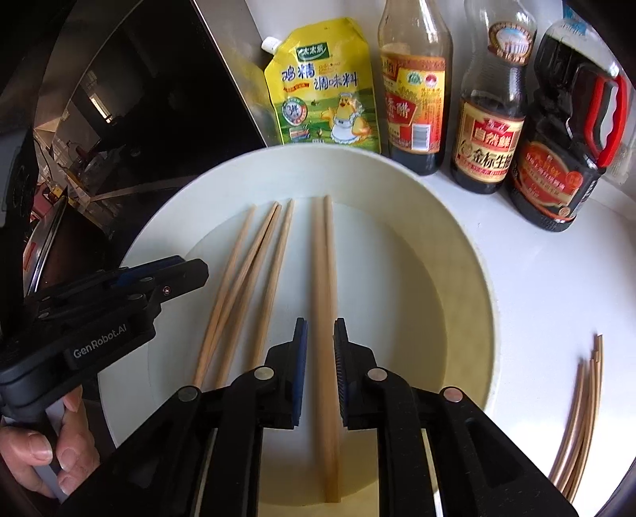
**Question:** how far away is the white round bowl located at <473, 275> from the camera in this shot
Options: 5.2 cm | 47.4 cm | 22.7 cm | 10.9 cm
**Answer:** 10.9 cm

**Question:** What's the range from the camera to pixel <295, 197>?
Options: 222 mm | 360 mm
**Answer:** 222 mm

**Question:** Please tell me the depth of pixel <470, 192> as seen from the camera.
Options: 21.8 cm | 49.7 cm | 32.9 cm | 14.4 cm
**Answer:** 21.8 cm

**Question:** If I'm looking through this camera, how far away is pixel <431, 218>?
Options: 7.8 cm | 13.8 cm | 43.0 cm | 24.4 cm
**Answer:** 13.8 cm

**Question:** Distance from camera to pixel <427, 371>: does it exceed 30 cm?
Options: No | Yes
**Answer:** No

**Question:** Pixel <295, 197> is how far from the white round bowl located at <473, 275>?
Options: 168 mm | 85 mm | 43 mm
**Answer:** 168 mm

